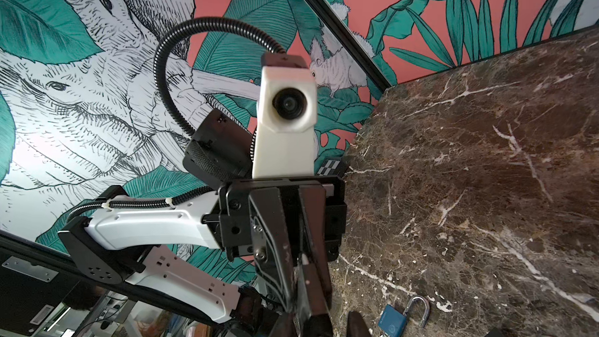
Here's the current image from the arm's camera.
**If I push the blue padlock at (x=392, y=322) from its left side, will it move away from the centre or toward the centre of the photo?**
away from the centre

**If the camera were rotated 180 degrees about its viewing axis, would the blue padlock at (x=392, y=322) appear to the left of the gripper?**
yes

